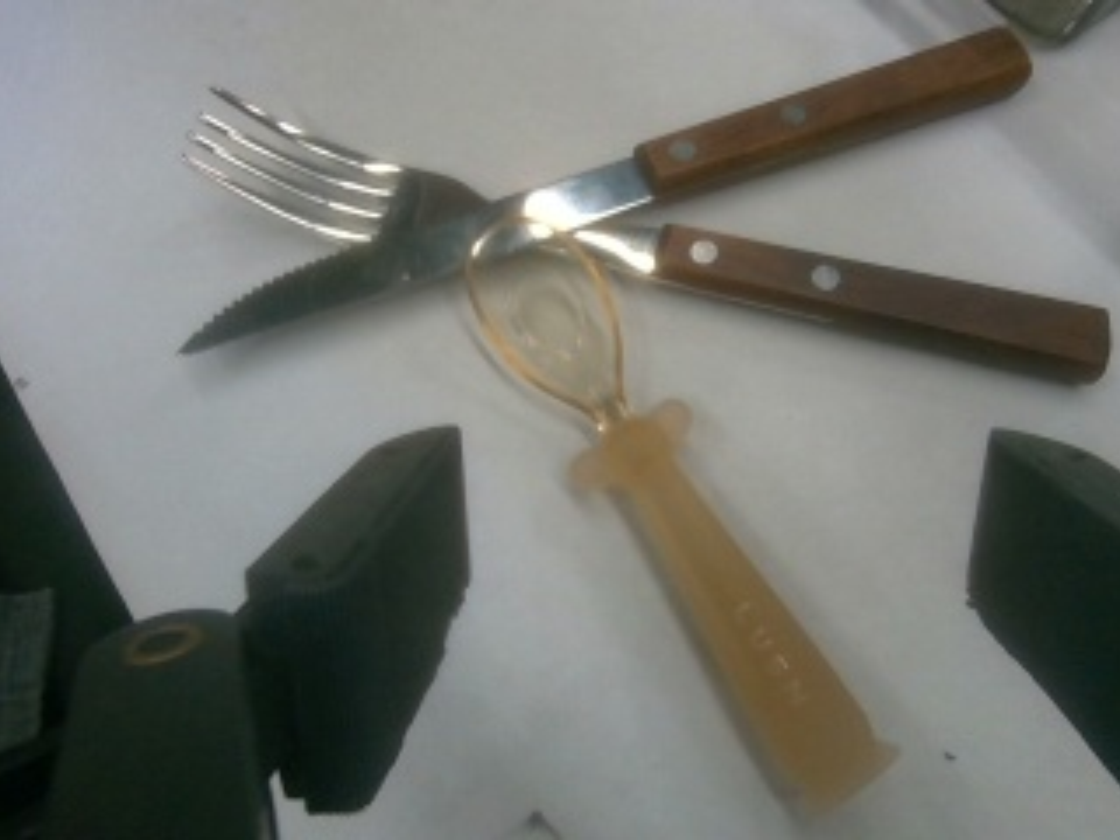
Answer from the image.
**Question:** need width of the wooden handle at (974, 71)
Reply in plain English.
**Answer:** Around 14 millimetres across.

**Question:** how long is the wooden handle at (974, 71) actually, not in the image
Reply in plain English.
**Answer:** About 96 millimetres.

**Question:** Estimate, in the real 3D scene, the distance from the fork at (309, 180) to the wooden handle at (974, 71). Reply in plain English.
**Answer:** I get 161 millimetres.

